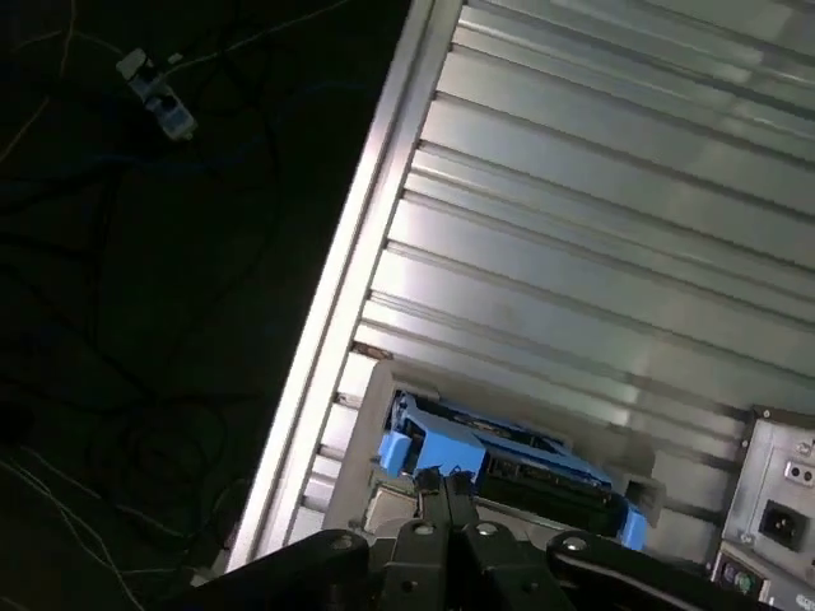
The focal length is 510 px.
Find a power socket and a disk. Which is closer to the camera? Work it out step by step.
Power socket: pixel (776, 516), depth ≈ 33.4 cm
Disk: pixel (511, 458), depth ≈ 21.7 cm
Compare the depths: 21.7 < 33.4
Closer: disk
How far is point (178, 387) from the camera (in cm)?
116.0
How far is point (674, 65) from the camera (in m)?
0.379
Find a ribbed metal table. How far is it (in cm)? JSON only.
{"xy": [574, 192], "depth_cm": 37.5}
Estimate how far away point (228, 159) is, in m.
1.169
